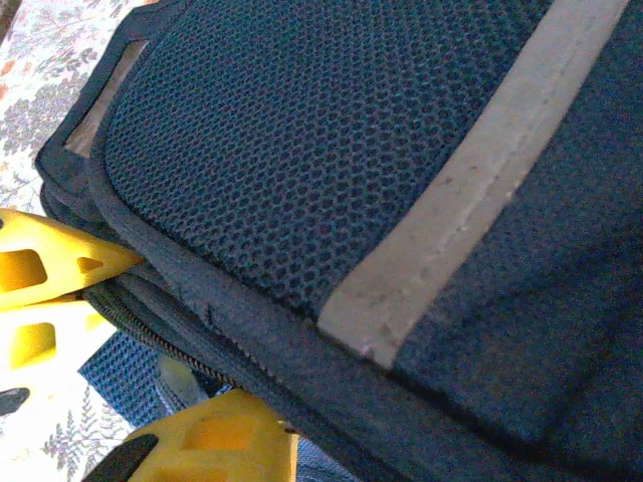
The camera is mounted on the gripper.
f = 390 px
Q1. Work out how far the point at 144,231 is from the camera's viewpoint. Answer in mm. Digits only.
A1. 92

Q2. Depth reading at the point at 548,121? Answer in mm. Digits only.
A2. 71

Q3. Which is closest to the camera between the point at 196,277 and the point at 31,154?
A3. point at 196,277

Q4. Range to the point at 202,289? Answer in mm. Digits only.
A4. 79

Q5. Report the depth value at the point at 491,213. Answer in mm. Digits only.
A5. 66

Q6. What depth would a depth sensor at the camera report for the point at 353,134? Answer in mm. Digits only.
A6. 84

